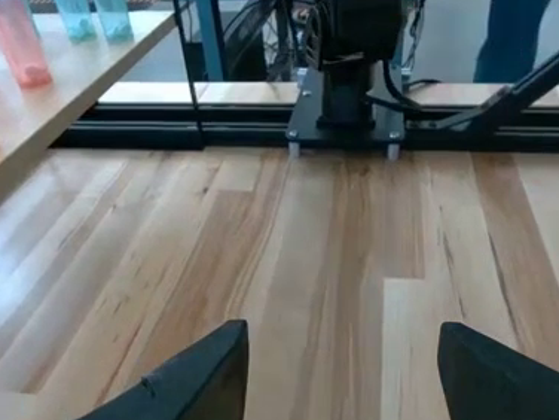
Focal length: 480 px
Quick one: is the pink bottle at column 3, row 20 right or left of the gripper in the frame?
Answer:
Left
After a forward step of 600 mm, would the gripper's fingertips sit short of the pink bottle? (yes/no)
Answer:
No
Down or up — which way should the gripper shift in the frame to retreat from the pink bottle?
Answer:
Down
